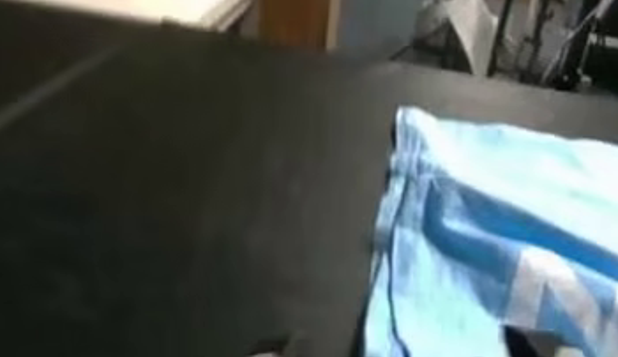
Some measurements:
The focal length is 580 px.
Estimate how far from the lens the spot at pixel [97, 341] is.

About 22.8 cm from the camera.

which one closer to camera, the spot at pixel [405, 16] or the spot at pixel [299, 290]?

That would be the spot at pixel [299, 290].

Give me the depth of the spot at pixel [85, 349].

It's roughly 22.4 cm from the lens.

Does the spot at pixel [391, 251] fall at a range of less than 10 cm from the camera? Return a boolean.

false

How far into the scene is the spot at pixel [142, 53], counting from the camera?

Around 51.8 cm.

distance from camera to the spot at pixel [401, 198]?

33.6 cm from the camera.

